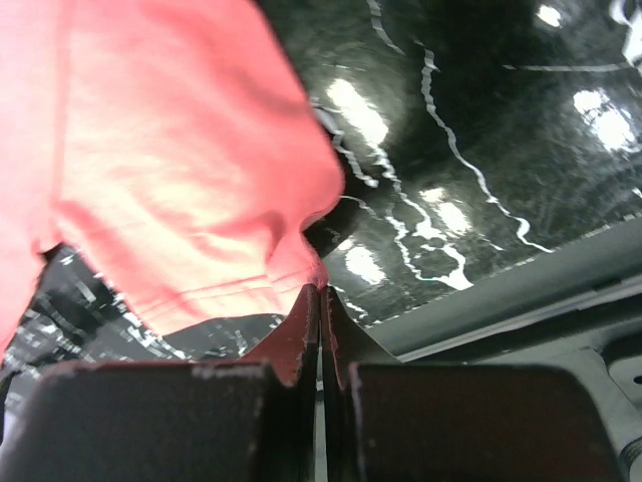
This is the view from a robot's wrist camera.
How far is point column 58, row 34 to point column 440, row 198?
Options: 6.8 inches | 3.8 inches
6.8 inches
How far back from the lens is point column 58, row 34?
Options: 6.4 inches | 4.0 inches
6.4 inches
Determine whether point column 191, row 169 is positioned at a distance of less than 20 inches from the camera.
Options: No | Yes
Yes
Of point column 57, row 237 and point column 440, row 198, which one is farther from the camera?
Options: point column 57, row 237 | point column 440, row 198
point column 57, row 237
